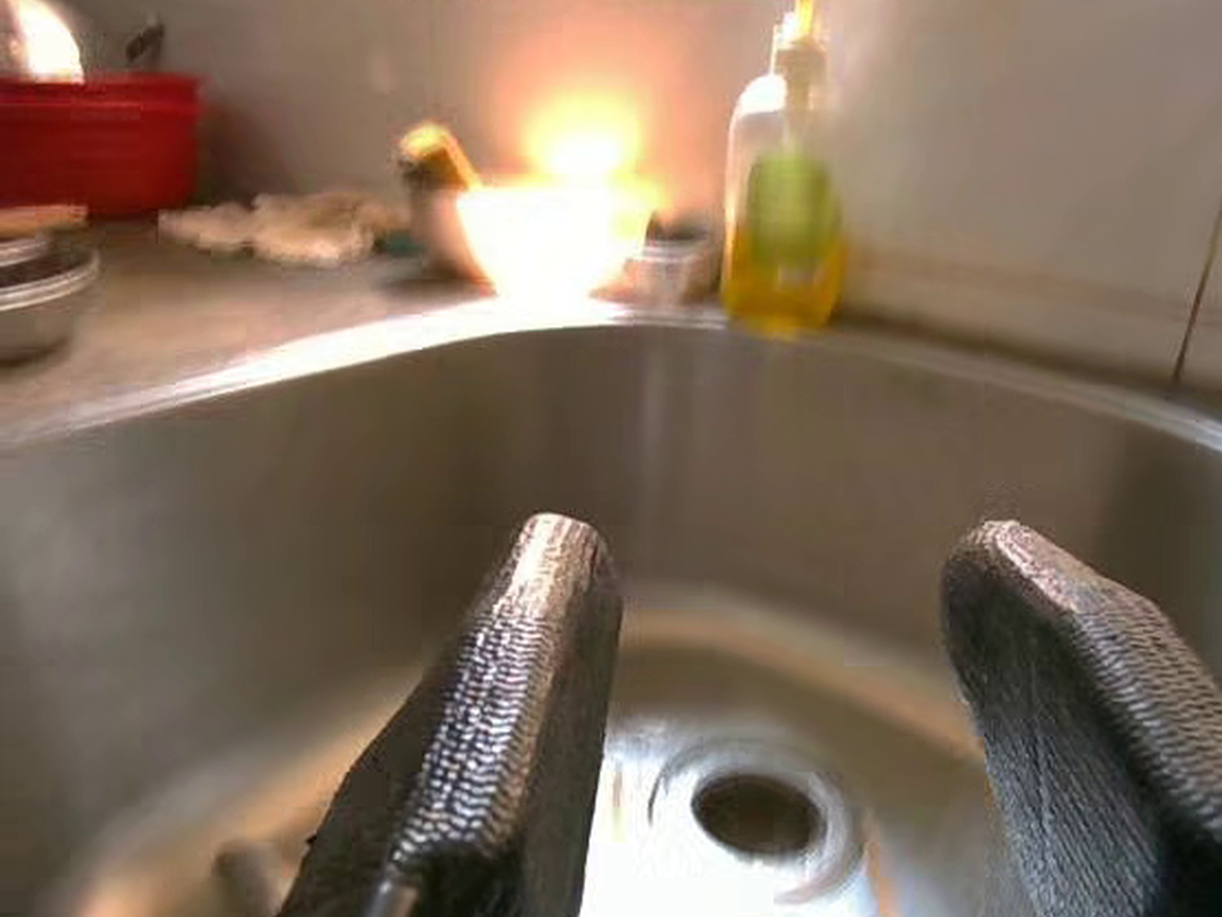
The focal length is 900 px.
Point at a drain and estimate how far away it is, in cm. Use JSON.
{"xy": [761, 810], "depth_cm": 44.8}
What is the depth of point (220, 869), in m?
0.38
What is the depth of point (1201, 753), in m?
0.06
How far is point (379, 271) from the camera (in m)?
0.59
